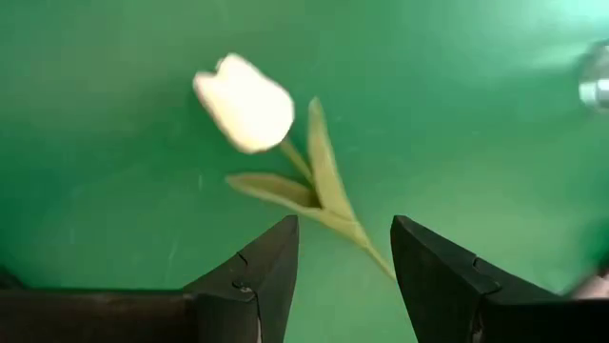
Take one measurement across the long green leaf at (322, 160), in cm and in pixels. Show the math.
Physical size ≈ 7.6 cm
Opposite edges: (309, 115), (339, 215)
Size in the image = sqrt((339 - 309)^2 + (215 - 115)^2) = 104 px
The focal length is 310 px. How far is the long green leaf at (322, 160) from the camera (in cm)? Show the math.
Distance from the camera = focal length * physical size / size in the image = 310 * 7.6 / 104 = 22.7 cm
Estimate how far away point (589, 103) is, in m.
0.29
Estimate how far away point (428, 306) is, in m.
0.06
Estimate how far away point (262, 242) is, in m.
0.08
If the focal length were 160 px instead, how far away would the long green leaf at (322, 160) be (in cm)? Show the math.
Distance from the camera = focal length * physical size / size in the image = 160 * 7.6 / 104 = 11.7 cm
